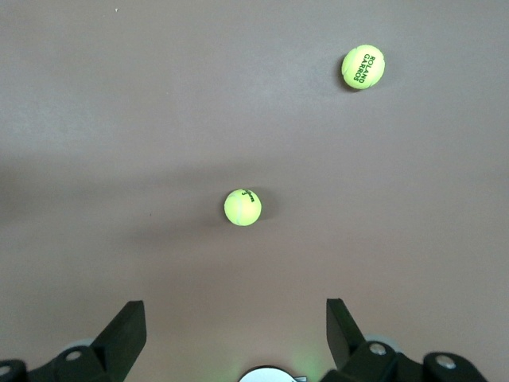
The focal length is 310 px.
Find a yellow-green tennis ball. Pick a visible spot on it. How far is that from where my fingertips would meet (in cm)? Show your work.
Where the fingertips would meet: pixel (236, 304), depth: about 16.4 cm
Yellow-green tennis ball: pixel (363, 67), depth: about 48.6 cm
Forward = object depth - fingertip depth = 48.6 - 16.4 = 32.2 cm
Right of the fingertips: about 18.0 cm
Down from the fingertips: about -25.8 cm
Distance = sqrt(forward^2 + right^2 + down^2) = sqrt(32.2^2 + 18.0^2 + (-25.8)^2) = 45.0 cm
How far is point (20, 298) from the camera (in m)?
0.659
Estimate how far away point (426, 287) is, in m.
0.651
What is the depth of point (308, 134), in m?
0.577
